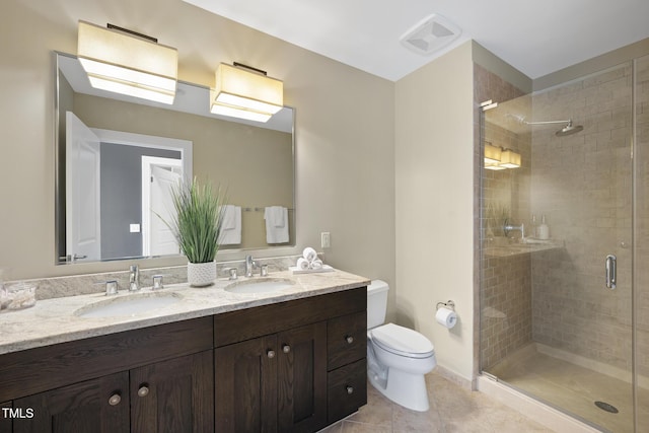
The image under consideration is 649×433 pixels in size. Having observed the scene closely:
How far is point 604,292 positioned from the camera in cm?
190

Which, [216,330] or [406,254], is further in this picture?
[406,254]

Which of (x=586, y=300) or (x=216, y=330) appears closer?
(x=216, y=330)

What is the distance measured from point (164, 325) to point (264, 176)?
1100mm

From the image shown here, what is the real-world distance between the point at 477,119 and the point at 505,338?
1716mm

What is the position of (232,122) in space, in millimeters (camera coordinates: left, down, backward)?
(598, -614, -1815)

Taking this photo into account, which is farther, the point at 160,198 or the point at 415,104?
the point at 415,104

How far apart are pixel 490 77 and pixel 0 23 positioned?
2860 mm

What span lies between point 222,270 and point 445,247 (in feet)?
5.38

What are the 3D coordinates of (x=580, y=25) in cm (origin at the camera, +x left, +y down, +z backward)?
(-171, -127, -186)

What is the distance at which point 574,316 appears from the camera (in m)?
2.15

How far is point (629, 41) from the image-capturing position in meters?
2.01

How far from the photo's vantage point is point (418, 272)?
2.38 meters

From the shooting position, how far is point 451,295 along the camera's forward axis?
2.12 meters

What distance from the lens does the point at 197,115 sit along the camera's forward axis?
5.58 feet

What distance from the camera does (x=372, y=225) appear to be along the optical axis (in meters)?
2.43

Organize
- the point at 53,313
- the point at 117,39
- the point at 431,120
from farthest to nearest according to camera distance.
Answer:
the point at 431,120
the point at 117,39
the point at 53,313

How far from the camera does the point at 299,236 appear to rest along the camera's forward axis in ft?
6.68

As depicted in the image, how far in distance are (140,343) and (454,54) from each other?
102 inches

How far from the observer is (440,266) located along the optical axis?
221 centimetres

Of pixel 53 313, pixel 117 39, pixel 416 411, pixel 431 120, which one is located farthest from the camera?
pixel 431 120

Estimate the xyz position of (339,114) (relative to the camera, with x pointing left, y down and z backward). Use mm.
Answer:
(-119, -826, -2248)

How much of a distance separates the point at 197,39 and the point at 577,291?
10.4 feet
